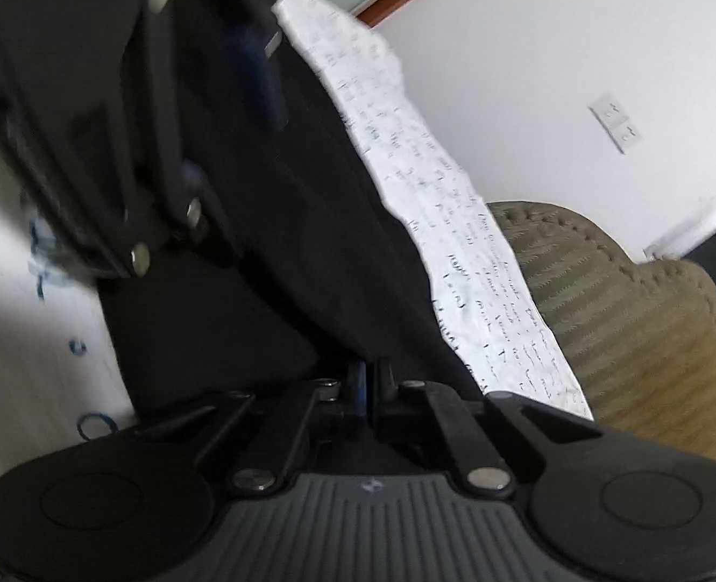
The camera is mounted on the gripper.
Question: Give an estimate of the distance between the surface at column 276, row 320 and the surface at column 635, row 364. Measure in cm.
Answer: The distance is about 109.8 centimetres.

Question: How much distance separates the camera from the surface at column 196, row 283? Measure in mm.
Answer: Maybe 127 millimetres.

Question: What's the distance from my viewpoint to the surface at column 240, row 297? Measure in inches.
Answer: Estimated at 5.5 inches.

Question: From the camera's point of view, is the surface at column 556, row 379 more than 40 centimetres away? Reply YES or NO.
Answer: YES

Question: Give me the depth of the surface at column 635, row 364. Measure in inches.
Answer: Approximately 34.9 inches.

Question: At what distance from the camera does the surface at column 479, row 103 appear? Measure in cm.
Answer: 111.2 centimetres or so.

